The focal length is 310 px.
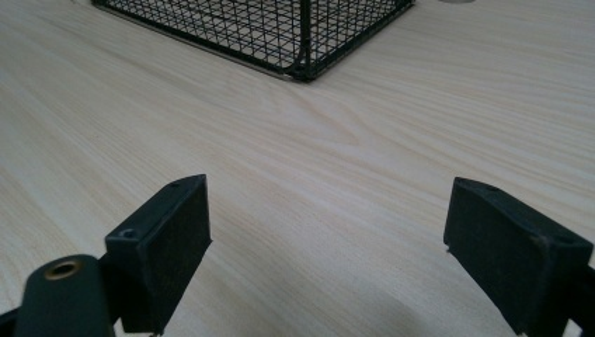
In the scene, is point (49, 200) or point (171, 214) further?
point (49, 200)

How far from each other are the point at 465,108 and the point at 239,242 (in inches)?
6.37

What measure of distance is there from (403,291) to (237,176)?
0.096m

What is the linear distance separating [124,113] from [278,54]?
0.125 metres

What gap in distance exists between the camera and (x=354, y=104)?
0.663 ft

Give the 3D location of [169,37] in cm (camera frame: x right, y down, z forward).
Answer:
(-12.1, -12.4, 28.7)

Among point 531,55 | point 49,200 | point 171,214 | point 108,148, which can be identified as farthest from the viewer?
point 531,55

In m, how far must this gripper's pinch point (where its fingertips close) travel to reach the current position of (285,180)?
0.049

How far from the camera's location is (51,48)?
281 mm

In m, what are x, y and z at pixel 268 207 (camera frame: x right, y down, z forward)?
(-0.014, 0.019, 0.148)

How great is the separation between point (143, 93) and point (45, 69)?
0.351ft

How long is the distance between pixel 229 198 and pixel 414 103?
0.440 feet

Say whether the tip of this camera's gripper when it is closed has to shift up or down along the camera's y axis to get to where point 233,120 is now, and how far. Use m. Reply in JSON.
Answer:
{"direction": "up", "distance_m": 0.037}

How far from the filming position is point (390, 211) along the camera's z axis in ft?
0.470

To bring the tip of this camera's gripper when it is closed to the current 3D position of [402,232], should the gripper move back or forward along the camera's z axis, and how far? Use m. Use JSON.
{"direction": "forward", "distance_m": 0.023}

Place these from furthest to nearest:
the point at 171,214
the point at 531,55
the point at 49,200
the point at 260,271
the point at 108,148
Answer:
the point at 531,55 → the point at 108,148 → the point at 49,200 → the point at 260,271 → the point at 171,214

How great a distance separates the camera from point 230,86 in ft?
0.732

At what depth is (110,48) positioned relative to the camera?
0.276 m

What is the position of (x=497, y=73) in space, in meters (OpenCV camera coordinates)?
(0.147, -0.069, 0.222)

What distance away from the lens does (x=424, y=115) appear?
0.191m

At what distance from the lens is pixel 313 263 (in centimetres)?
12.7

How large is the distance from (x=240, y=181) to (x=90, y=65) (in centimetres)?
19.7

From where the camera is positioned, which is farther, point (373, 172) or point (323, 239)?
point (373, 172)

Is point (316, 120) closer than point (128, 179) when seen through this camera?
No

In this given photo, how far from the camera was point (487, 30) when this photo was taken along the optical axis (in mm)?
271

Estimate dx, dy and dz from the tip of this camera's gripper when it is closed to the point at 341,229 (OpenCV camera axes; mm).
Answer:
(11, 21, 25)

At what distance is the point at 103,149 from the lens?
0.182 m
